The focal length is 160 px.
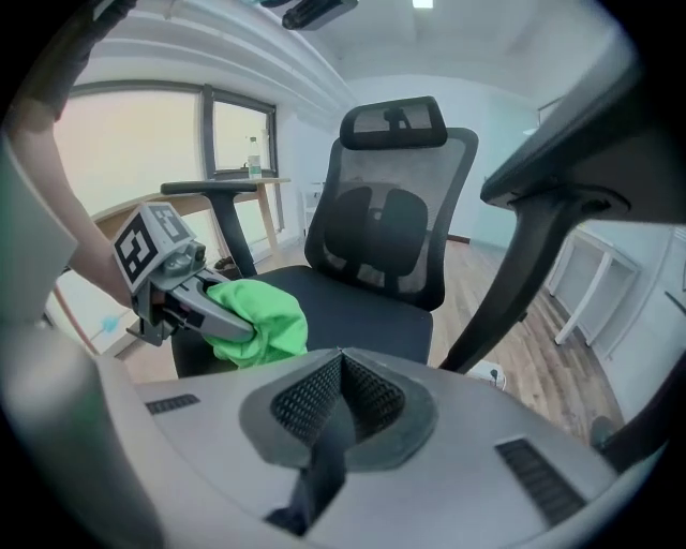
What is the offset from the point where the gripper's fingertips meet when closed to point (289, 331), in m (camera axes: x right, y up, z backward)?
(-0.057, -0.019, -0.075)

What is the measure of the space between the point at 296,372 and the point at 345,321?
25.7cm

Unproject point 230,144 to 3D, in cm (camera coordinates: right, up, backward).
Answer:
(-113.3, 129.6, -117.4)

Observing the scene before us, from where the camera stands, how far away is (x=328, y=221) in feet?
1.732

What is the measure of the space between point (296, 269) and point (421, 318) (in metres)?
0.399

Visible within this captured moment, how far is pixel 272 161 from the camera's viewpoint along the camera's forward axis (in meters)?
1.698

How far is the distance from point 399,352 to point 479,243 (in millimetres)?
2796

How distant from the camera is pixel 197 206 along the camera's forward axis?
1.368 ft

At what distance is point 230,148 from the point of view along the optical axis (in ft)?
3.914

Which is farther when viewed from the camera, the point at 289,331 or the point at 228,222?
the point at 228,222

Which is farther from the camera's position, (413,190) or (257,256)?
(257,256)

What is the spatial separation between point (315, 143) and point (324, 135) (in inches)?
11.02

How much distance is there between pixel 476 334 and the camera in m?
0.131

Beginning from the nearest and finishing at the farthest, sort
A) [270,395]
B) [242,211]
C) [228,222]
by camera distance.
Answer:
[270,395] → [228,222] → [242,211]

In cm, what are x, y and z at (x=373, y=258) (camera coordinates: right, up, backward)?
(9.1, 3.9, -47.2)

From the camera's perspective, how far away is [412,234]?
0.392m

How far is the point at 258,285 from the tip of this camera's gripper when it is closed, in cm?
13.2

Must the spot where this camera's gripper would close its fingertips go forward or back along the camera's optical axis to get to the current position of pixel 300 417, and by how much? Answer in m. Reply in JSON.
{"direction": "back", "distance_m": 0.046}

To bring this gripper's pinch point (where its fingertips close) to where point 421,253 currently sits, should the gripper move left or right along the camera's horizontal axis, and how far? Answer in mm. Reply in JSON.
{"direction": "right", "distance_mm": 205}

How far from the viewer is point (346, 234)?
1.645 feet

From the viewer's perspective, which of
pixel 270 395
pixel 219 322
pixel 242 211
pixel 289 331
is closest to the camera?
pixel 270 395

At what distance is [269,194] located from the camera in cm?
188.9

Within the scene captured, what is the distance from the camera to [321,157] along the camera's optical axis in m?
2.074

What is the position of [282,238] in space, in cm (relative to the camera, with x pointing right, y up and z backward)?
(-76.2, 42.3, -194.0)

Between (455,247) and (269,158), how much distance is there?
108.20 inches

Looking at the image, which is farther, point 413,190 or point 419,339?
point 413,190

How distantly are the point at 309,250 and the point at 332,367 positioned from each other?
525 millimetres
